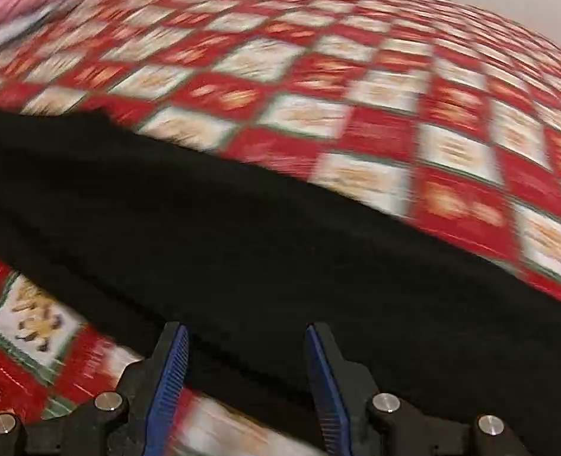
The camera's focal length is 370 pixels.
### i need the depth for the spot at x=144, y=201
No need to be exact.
~10 in.

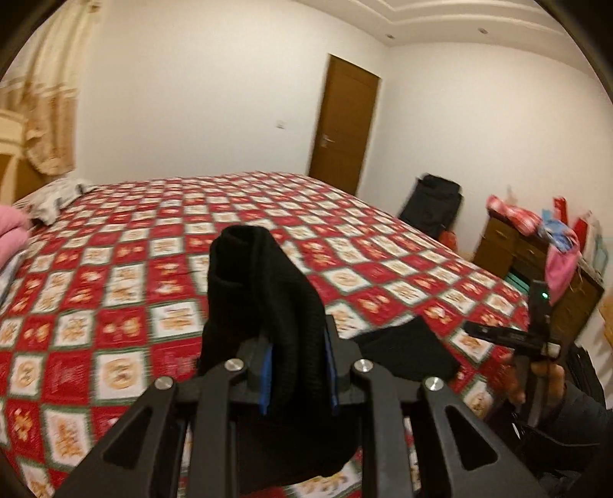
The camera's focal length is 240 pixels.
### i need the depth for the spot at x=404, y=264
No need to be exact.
~25 in.

